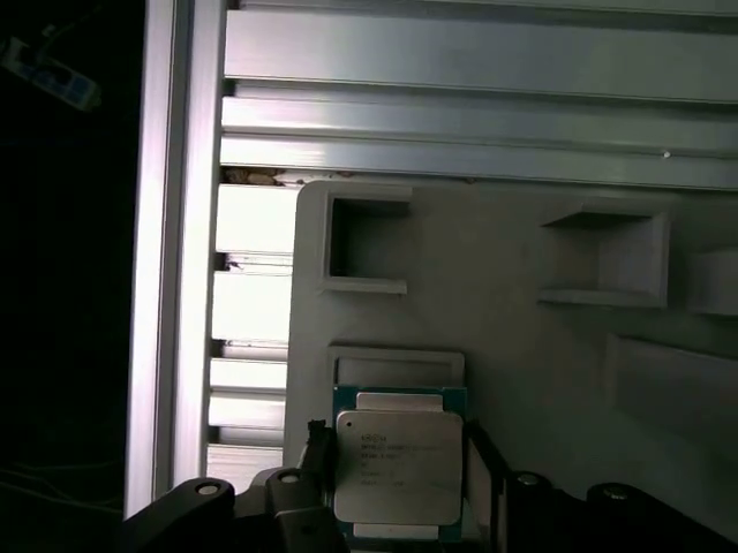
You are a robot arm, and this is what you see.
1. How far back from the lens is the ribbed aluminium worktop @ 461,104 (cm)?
~20.8 cm
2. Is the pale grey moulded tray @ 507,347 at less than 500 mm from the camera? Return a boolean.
true
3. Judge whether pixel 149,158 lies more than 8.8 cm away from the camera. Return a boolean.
true
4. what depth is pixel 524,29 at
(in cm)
~20.6 cm
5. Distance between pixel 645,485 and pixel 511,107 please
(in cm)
~18.1 cm
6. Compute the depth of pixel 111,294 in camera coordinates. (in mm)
~1026 mm
